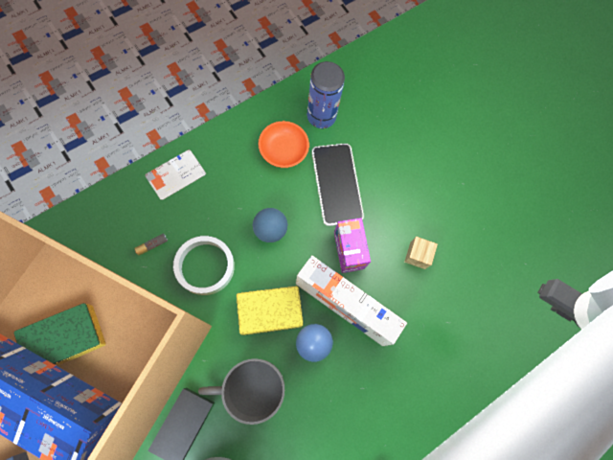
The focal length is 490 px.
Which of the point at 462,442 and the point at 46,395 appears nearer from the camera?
the point at 462,442

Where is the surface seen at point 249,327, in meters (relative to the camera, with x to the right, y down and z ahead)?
(-0.086, 0.148, 0.751)

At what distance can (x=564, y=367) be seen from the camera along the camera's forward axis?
324 mm

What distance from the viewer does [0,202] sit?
1.563 meters

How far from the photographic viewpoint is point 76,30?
173.3 cm

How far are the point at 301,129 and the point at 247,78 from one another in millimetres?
952

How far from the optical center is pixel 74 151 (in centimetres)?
161.7

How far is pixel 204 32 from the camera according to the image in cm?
175.7

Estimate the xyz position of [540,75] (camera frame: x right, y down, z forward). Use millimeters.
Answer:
(463, -306, 936)

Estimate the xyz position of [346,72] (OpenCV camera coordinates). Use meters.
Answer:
(0.075, -0.296, 0.915)

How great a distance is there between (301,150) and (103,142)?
101.5 centimetres

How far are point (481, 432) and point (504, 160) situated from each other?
2.289ft

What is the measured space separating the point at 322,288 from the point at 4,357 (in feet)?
1.431

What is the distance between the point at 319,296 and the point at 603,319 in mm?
449

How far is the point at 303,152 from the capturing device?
0.855 meters

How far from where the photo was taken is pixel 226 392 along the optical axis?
0.717m

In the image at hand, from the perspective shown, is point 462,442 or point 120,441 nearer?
point 462,442

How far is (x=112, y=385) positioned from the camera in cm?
75.2

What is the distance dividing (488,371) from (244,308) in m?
0.409

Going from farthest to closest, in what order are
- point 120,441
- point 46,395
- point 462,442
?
point 46,395
point 120,441
point 462,442

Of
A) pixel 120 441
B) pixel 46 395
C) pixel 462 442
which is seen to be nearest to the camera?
pixel 462 442

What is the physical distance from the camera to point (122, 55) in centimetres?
171.7
